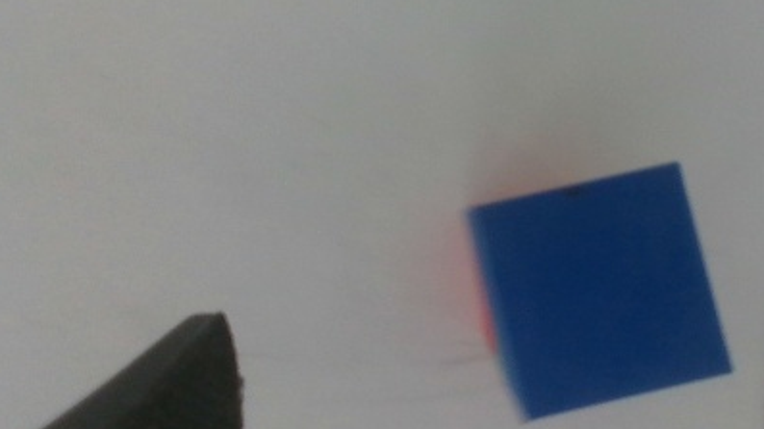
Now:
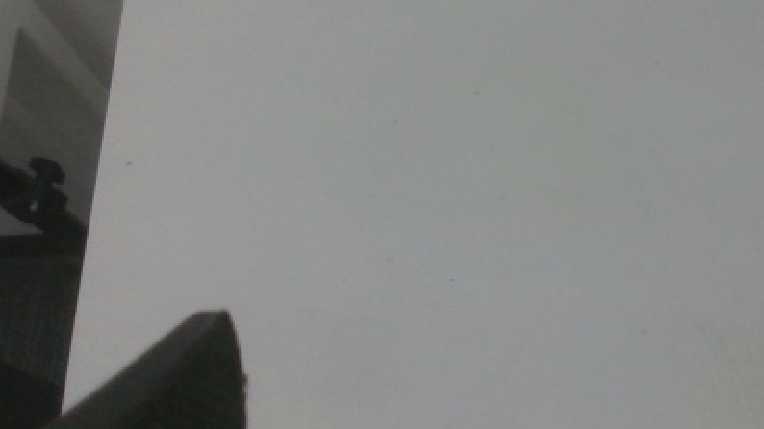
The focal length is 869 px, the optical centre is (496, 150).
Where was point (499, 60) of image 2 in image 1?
out of view
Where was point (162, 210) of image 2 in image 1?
out of view
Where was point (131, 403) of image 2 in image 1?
on the gripper
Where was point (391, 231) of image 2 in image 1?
out of view
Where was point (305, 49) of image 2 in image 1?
out of view
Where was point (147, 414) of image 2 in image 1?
on the gripper
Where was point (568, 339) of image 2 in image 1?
out of view
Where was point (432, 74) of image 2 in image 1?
out of view
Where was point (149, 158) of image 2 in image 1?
out of view
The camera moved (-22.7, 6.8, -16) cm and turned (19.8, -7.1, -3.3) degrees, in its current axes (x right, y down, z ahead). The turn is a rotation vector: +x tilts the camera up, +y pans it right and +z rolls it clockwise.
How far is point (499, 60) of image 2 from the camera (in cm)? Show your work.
Match in image 1: out of view, so can't triangulate
Depth ≈ 54.7 cm
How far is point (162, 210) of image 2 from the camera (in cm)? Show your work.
Match in image 1: out of view, so can't triangulate
Depth ≈ 50.7 cm
